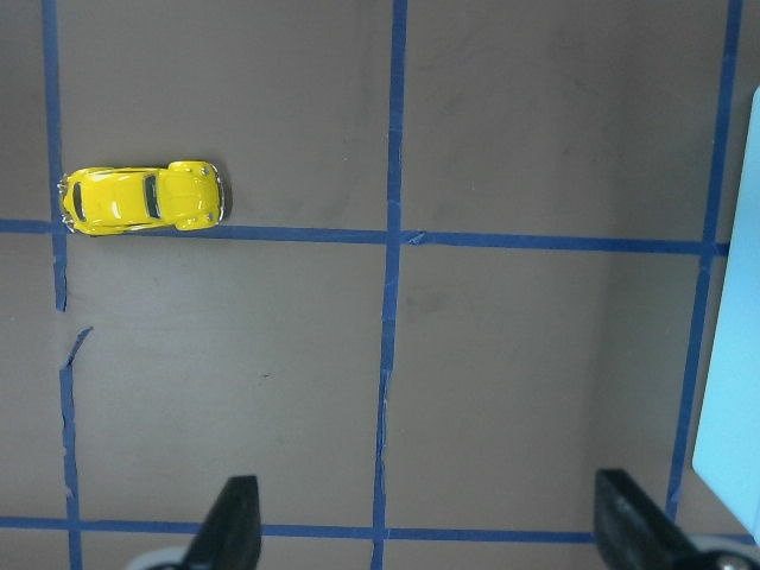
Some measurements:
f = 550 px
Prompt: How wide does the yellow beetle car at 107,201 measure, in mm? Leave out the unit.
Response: 40

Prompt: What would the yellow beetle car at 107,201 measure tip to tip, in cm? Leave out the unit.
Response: 11.4

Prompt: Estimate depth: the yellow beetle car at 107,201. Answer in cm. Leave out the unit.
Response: 36.7

